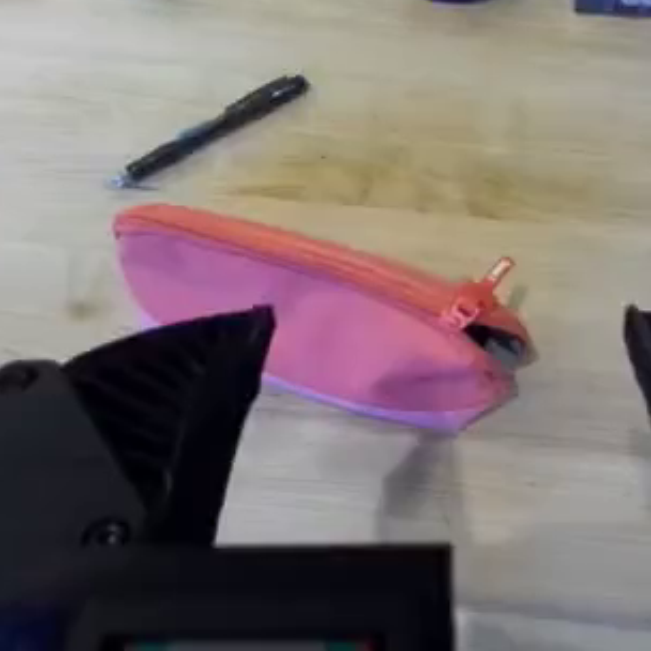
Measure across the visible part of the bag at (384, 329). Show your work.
Physical span ≈ 23.0 cm
Endpoints: (127, 289), (531, 353)
Apparent span = √((531 − 127)² + (353 − 289)²) = 409 px
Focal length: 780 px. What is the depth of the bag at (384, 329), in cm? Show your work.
Depth = focal length × physical span / apparent span = 780 × 23.0 / 409 = 43.9 cm
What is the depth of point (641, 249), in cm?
48.4
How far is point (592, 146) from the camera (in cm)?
51.0
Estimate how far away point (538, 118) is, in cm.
51.7
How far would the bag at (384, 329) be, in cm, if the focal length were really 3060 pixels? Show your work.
Depth = focal length × physical span / apparent span = 3060 × 23.0 / 409 = 172.1 cm
